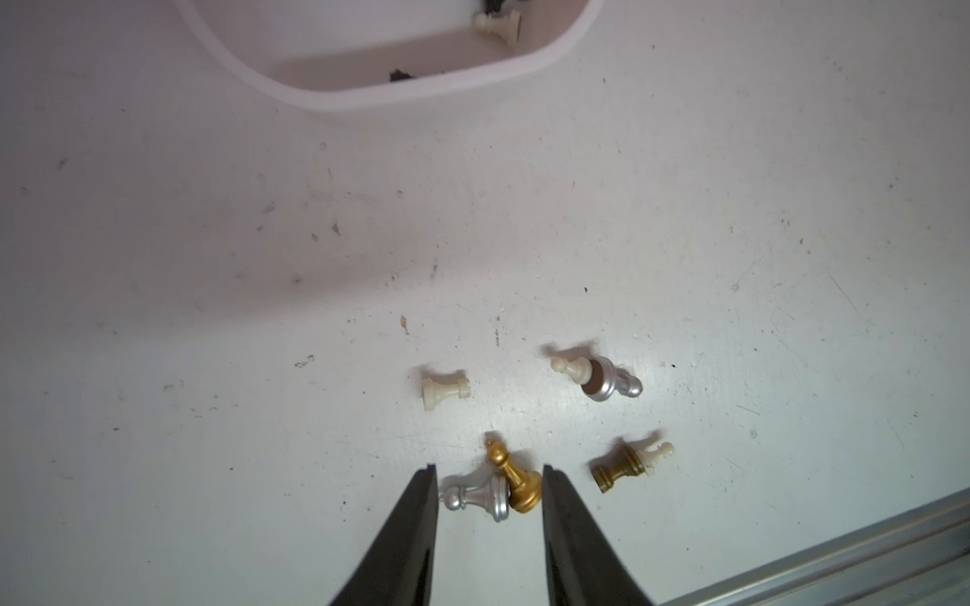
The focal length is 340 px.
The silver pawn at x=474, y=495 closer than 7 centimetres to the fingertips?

No

